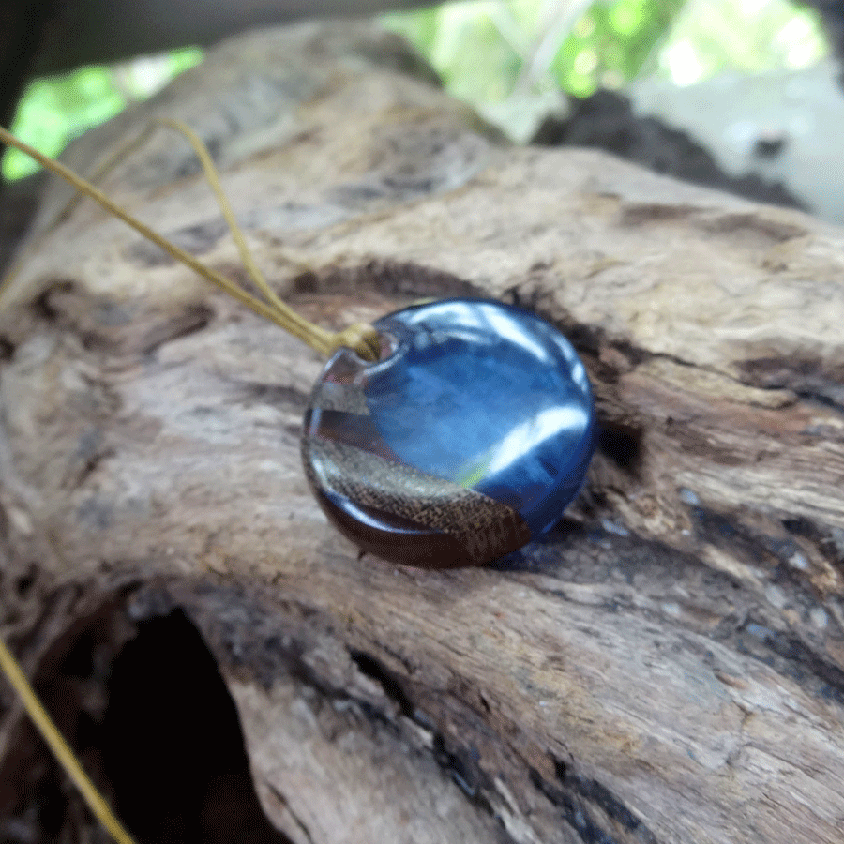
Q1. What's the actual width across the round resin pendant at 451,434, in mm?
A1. I'd put it at 31 mm.

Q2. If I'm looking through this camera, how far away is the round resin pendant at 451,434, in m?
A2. Somewhere near 0.104 m.

